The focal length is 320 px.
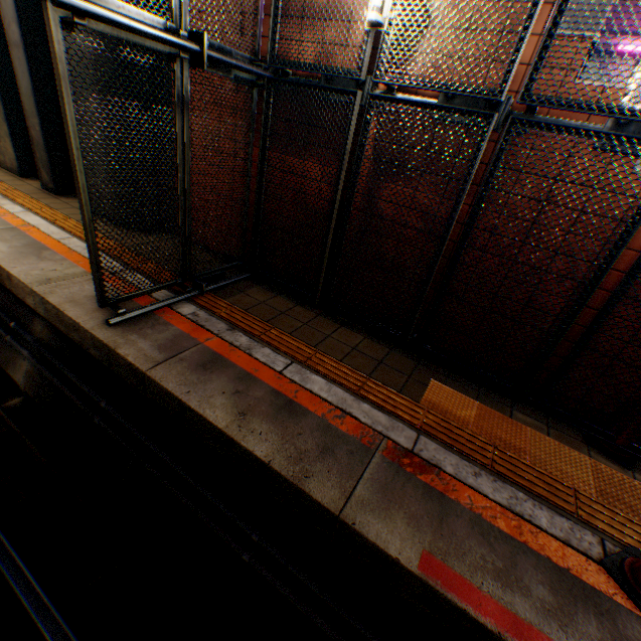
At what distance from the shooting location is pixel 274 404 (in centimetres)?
281

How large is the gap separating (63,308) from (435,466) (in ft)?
12.9

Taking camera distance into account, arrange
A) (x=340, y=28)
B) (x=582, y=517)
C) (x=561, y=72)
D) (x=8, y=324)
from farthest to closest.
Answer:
(x=8, y=324) → (x=340, y=28) → (x=561, y=72) → (x=582, y=517)

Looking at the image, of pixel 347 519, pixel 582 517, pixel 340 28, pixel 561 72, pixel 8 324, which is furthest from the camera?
pixel 8 324

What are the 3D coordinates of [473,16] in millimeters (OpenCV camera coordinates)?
(1283, -2550, 2718)

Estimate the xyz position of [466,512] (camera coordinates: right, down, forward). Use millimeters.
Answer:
(1034, 1369, 2285)

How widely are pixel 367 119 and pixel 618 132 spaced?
79.0 inches

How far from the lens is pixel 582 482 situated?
2694mm

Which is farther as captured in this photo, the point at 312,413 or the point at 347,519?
the point at 312,413

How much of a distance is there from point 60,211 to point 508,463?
7490 mm

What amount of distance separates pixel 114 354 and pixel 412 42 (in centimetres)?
405

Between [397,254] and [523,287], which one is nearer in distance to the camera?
[523,287]

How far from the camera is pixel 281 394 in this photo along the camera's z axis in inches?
115

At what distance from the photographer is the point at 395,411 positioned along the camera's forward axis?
9.76 ft

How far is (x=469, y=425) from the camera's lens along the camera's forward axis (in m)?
3.02

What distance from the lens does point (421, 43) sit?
2750mm

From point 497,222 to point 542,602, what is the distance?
2.92m

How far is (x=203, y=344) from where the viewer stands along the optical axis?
10.9 feet

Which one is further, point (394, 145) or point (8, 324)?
point (8, 324)

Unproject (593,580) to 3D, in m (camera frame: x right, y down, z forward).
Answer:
(1.74, 1.66, 2.06)

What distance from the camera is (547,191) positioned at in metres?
2.65

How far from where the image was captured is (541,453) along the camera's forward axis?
289cm

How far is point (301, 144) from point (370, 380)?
292cm
